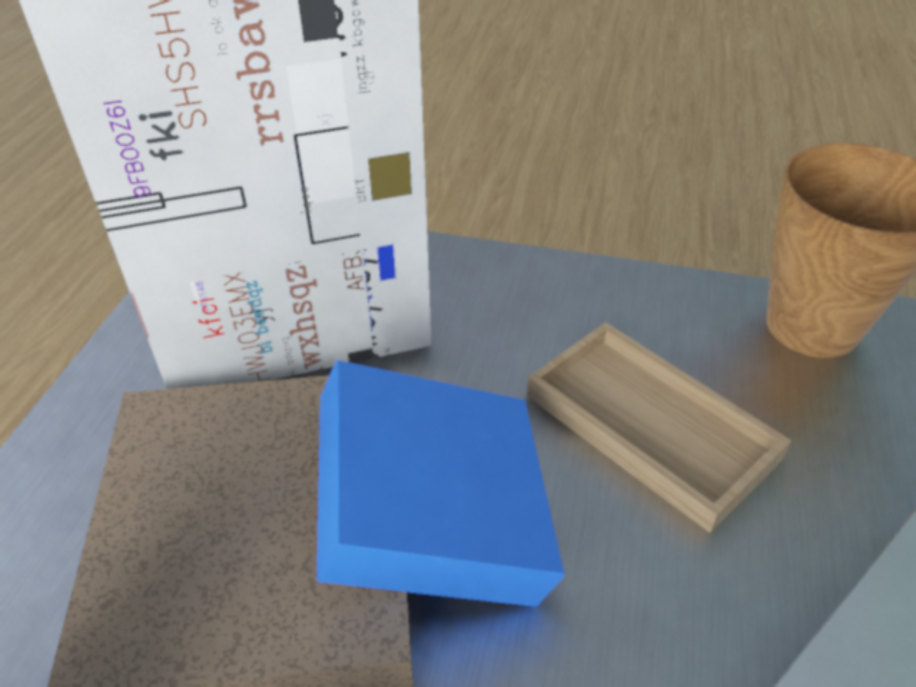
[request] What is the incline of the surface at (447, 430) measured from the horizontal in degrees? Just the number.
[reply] 23
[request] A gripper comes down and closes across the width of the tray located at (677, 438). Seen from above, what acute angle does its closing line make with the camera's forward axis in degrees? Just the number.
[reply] 47
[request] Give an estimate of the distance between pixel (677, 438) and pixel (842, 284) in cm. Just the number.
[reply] 9
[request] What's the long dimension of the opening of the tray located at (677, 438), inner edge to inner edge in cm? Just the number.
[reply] 9
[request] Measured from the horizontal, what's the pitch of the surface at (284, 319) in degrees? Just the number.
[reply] 90
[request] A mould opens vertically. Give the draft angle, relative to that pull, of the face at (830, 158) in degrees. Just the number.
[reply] 7
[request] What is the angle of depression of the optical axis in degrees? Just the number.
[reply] 44
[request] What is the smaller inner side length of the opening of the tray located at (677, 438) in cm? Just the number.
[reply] 4
